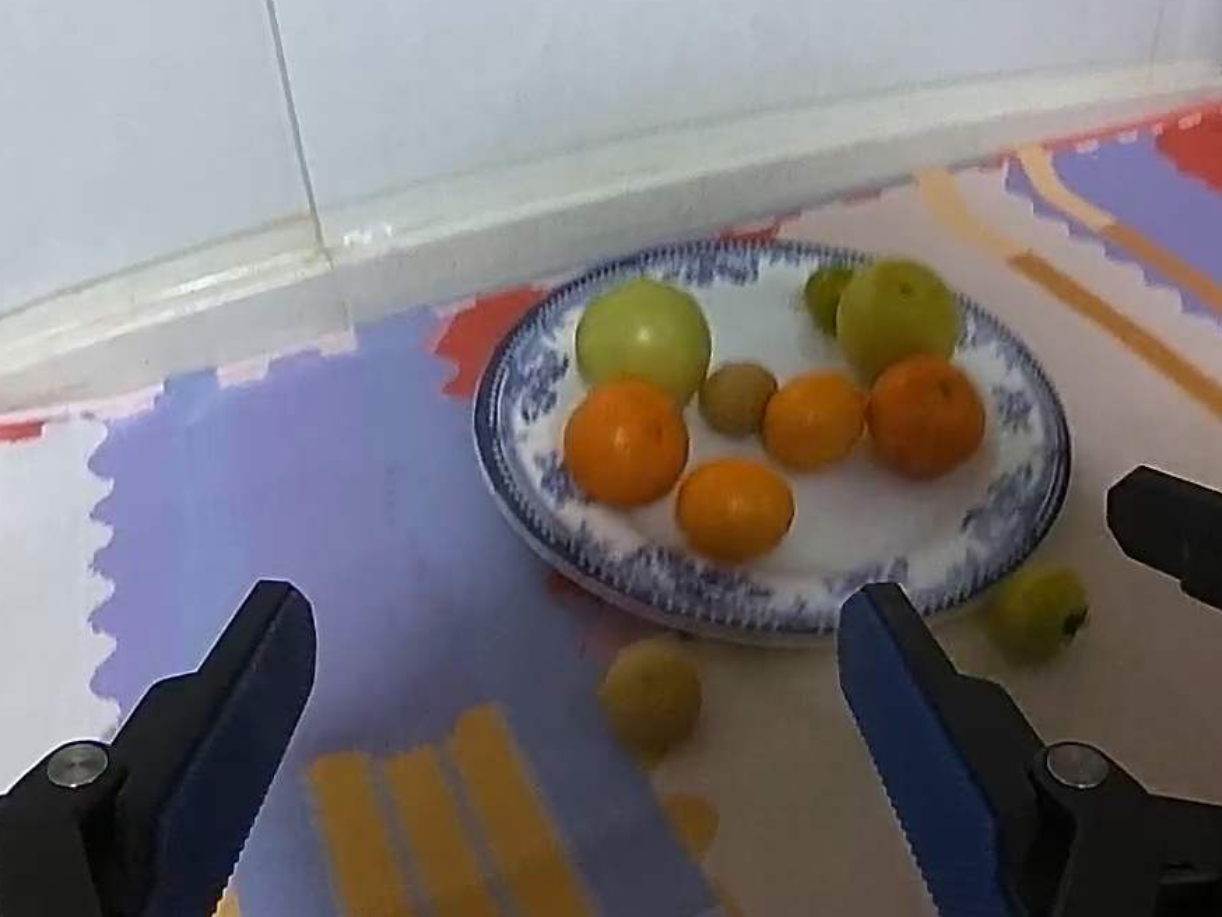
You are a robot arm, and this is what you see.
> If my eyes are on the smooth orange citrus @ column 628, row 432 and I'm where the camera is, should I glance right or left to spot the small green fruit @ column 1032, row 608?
Right.
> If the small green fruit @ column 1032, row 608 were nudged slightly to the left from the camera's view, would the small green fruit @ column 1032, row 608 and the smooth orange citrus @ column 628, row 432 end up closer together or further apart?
Closer together.
